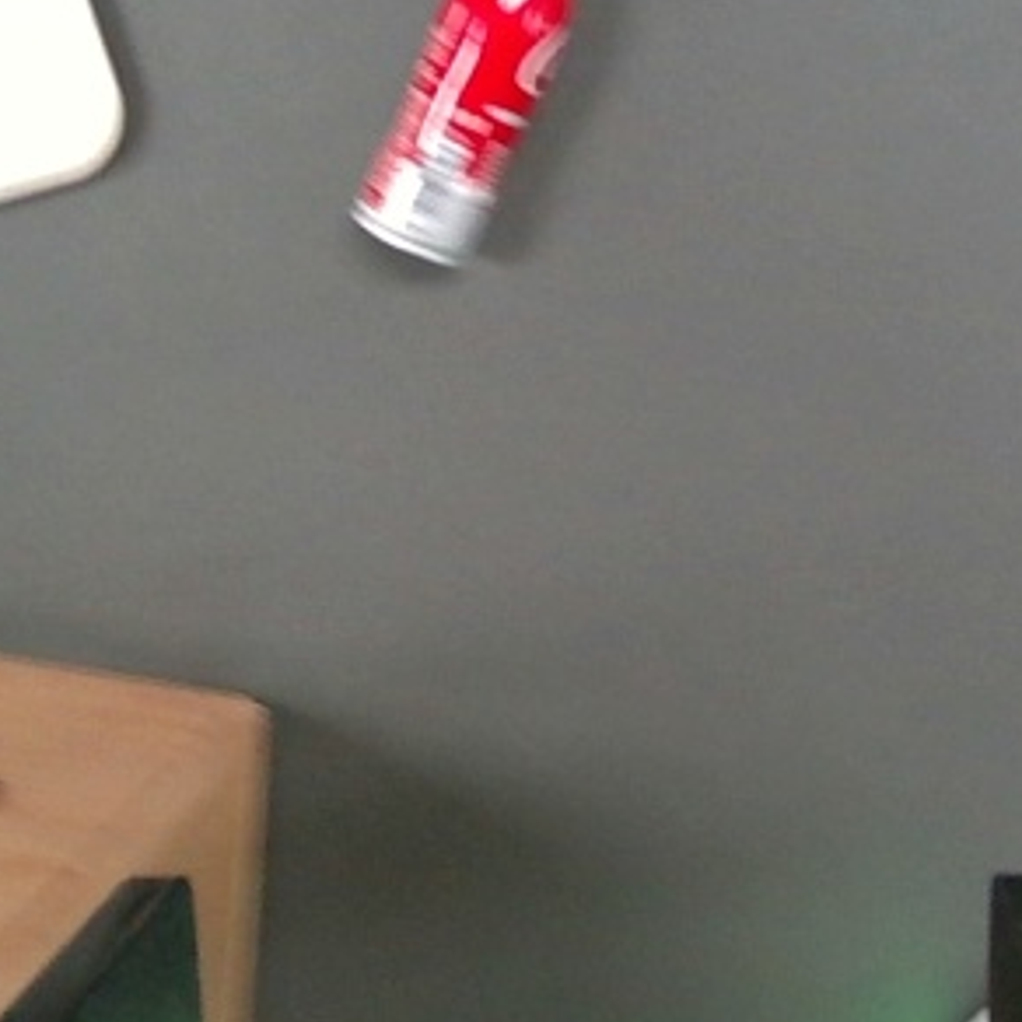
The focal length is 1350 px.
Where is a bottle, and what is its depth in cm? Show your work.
Position in the image: (502, 26)
Edges: (438, 19), (550, 68)
Apparent size = √((550 - 438)² + (68 - 19)²) = 122 px
Real size ≈ 5.2 cm
Depth = focal length × real size / apparent size = 1350 × 5.2 / 122 = 57.5 cm
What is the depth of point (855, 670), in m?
0.681
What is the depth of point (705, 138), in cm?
62.3
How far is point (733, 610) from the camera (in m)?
0.676
